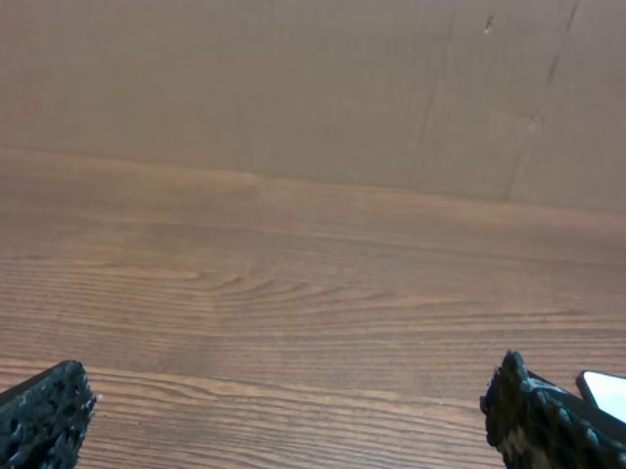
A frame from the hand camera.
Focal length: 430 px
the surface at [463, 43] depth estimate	0.543 m
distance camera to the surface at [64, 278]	0.368 m
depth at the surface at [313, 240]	0.474 m
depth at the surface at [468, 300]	0.412 m
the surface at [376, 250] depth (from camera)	0.470 m
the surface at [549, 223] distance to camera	0.584 m
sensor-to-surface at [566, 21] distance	0.530 m
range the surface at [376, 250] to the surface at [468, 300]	0.109 m
